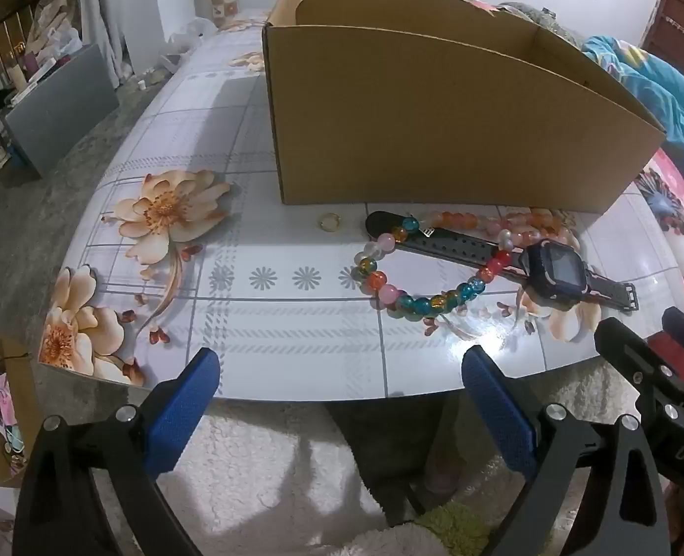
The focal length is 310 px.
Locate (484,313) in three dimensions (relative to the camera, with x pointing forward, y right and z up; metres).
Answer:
(0.159, 0.082, -0.021)

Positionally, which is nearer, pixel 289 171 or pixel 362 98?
pixel 362 98

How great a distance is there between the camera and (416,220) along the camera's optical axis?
171 millimetres

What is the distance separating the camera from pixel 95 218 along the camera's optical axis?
16.9 cm

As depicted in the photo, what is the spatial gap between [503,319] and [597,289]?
3.75 inches

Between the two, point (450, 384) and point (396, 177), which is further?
point (396, 177)

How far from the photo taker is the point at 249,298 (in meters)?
0.16

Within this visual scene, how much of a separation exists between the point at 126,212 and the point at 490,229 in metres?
0.26

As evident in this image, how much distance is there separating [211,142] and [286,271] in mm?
140

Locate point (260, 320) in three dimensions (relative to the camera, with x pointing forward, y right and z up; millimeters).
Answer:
(151, -42, -22)

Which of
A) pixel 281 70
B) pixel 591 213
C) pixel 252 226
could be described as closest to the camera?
pixel 281 70

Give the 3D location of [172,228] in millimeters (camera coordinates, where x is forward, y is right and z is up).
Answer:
(172, -109, 31)

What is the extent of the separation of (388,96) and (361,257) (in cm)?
8.9

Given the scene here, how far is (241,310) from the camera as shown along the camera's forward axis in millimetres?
152

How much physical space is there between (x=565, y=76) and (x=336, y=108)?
295 mm

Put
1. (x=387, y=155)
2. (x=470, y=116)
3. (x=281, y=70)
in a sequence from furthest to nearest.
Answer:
(x=387, y=155), (x=470, y=116), (x=281, y=70)

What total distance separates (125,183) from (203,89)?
0.15 m

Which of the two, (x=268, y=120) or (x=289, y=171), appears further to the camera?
(x=268, y=120)

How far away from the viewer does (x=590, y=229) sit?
200 millimetres

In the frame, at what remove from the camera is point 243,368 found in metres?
0.14

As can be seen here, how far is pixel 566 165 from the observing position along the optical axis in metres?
0.16

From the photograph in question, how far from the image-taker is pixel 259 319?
0.15 m

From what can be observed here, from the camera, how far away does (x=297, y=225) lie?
180 mm
